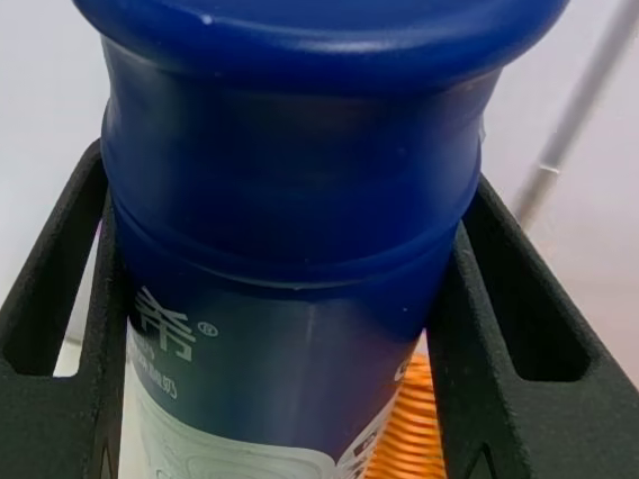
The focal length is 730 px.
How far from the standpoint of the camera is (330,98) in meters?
0.078

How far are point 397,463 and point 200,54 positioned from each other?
31.3 cm

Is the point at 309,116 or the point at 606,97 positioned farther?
the point at 606,97

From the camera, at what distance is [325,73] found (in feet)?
0.247

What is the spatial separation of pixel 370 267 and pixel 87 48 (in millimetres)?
208

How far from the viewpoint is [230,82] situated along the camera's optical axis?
0.077 meters

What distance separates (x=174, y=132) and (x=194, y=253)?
2.1 centimetres

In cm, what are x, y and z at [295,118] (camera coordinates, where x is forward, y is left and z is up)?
(8.2, 0.3, 1.4)

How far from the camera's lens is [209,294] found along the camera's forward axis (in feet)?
0.353

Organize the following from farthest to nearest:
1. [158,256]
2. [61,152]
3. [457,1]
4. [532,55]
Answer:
1. [61,152]
2. [532,55]
3. [158,256]
4. [457,1]

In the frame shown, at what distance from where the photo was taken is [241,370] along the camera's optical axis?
0.119 m

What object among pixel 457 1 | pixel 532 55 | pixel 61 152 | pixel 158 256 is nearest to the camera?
pixel 457 1

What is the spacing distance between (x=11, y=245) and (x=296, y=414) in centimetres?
28.4

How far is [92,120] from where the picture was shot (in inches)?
11.63

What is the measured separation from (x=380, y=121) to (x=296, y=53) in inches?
0.58

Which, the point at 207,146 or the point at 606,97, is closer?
the point at 207,146

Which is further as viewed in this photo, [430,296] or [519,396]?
[430,296]

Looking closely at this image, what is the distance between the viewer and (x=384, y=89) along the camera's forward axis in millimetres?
78

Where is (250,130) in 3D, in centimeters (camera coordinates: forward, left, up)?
(8.4, 0.8, 1.3)

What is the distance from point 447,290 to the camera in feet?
0.411

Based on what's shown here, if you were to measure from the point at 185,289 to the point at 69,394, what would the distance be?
0.079 feet

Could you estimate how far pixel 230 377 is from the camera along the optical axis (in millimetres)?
121

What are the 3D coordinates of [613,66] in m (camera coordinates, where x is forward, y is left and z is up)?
(0.240, -0.090, 0.054)
